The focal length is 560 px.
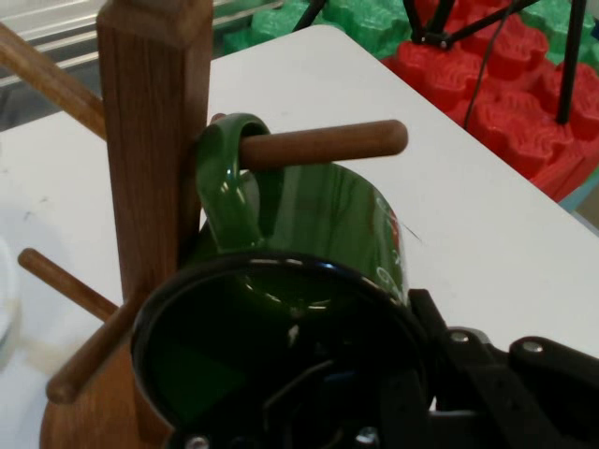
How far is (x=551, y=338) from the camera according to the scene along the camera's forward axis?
1.611 ft

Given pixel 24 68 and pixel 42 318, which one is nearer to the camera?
pixel 24 68

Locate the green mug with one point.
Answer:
(309, 282)

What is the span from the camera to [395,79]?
2.246 feet

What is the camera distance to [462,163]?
61.2 cm

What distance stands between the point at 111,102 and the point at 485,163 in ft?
1.76

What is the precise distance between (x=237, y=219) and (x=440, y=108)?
2.341 ft

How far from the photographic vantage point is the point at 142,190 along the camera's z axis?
0.17m

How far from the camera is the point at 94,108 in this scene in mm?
159

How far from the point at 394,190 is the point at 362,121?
102mm

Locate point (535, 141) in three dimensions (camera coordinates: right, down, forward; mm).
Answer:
(308, -108, 747)

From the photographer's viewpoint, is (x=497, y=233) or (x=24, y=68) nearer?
(x=24, y=68)

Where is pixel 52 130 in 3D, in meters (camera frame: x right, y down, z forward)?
(-0.230, -0.087, 0.532)

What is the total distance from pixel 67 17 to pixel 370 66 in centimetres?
35.8

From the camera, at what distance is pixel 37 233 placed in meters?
0.46

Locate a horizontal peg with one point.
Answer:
(328, 142)

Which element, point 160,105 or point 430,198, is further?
point 430,198

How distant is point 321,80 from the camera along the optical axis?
65.7cm

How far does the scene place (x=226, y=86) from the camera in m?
0.62
